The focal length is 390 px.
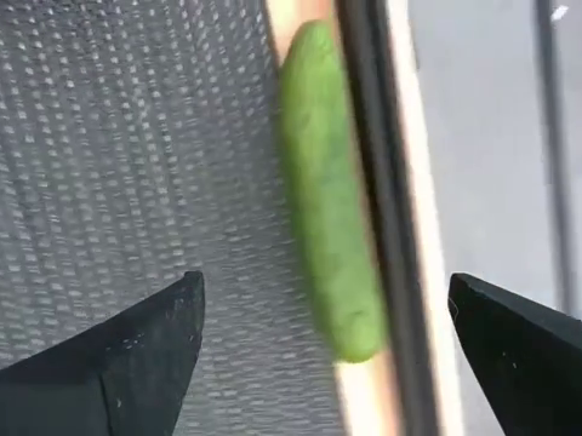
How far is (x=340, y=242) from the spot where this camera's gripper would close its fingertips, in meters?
0.079

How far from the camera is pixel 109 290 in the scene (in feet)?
0.650

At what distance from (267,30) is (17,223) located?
0.157 metres

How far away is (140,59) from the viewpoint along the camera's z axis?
0.193 metres

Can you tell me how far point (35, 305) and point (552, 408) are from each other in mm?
210

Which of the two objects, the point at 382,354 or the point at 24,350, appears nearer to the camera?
the point at 24,350

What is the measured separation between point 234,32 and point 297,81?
51 mm

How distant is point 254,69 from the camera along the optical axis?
20.8cm

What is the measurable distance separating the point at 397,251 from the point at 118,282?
0.493 ft

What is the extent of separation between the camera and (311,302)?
0.661 feet

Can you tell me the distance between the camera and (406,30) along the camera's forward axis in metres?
0.222

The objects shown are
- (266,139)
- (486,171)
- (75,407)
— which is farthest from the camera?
(486,171)

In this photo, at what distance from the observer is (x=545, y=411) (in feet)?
0.235

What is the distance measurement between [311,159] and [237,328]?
0.103m

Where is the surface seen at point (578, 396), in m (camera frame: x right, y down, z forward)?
(0.048, 0.030, 0.064)

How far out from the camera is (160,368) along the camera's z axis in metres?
0.075

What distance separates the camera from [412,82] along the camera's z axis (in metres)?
0.226

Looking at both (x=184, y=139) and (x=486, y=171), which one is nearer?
(x=184, y=139)

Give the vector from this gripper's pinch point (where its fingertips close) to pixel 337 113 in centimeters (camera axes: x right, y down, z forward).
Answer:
(1.0, -6.9, 7.8)

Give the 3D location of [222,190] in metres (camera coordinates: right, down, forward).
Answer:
(-0.036, -0.014, 0.209)

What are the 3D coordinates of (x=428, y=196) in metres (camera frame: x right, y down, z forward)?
(0.083, -0.013, 0.234)

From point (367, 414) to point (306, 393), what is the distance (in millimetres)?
47

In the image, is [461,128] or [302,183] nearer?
[302,183]

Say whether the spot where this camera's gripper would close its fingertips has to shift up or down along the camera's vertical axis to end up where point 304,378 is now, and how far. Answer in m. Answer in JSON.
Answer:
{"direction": "down", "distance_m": 0.076}

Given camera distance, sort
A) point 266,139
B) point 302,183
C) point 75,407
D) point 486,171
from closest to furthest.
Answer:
point 75,407 < point 302,183 < point 266,139 < point 486,171

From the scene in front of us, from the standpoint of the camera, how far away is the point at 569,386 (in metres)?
0.066

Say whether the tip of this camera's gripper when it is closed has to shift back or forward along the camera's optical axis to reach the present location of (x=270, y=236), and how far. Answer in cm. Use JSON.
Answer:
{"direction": "forward", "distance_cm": 10.9}
